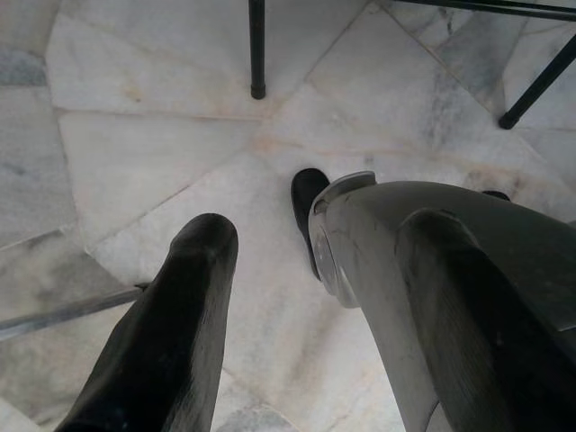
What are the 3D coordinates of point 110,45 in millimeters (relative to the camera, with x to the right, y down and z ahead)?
(-285, -269, 556)

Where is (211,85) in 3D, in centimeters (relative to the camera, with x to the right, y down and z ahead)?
(-12.8, -20.7, 56.4)

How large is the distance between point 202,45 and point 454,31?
0.39 metres

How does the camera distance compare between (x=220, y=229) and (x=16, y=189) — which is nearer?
(x=220, y=229)

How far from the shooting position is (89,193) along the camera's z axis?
57.7 centimetres

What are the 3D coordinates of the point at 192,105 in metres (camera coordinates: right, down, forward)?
(-0.160, -0.178, 0.567)

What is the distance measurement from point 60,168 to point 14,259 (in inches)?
6.64

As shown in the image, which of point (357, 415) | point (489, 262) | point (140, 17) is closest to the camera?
point (489, 262)

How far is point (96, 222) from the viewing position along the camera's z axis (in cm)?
58.2

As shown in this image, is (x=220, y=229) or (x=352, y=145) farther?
(x=352, y=145)

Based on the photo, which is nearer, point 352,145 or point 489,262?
point 489,262

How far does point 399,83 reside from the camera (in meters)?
0.57

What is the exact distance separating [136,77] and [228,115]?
0.15m

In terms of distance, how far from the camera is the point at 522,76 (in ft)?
1.88

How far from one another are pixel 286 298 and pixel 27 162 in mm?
469

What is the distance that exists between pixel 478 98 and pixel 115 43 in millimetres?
573

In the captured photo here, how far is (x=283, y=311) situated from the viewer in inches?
23.83

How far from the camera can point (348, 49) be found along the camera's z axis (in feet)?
1.85

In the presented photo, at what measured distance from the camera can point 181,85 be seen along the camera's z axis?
56.3 centimetres

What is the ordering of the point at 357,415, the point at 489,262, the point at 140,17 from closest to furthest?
the point at 489,262 → the point at 140,17 → the point at 357,415

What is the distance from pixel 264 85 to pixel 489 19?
14.19 inches

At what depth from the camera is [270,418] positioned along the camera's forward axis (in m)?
0.63

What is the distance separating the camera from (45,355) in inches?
23.70
